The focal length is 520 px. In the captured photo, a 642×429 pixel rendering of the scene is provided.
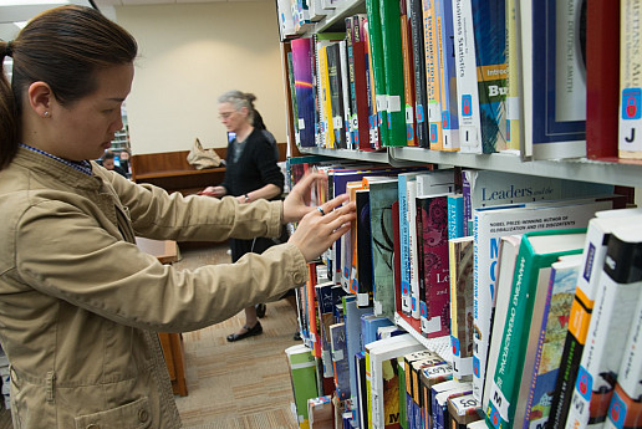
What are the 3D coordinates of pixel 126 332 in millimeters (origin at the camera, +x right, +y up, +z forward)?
(-408, -248, 1092)

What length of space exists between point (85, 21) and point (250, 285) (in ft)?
1.95

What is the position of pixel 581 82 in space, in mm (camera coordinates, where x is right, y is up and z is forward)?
(299, 151, 594)

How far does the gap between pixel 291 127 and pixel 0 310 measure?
115cm

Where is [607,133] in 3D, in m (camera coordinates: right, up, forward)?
(0.29, 0.08, 0.53)

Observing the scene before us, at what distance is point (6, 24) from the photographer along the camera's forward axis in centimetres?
647

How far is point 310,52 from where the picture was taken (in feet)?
4.97

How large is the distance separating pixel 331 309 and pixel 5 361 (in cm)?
230

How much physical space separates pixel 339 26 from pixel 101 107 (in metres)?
0.74

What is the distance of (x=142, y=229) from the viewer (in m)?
1.49

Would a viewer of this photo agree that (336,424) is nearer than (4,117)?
No

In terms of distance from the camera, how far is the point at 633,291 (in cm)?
45

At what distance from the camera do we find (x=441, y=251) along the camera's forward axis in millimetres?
946

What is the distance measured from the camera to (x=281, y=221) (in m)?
1.49

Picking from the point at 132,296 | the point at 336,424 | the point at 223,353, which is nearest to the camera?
the point at 132,296

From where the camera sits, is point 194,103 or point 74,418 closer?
point 74,418

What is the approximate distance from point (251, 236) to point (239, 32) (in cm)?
579

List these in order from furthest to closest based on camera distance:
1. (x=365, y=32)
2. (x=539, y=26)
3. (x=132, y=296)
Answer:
(x=365, y=32)
(x=132, y=296)
(x=539, y=26)

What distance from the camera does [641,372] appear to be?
0.46 meters

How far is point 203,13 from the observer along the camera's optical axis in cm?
655

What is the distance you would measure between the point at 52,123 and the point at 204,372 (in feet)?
8.46

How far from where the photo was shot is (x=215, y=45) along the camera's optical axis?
6625mm
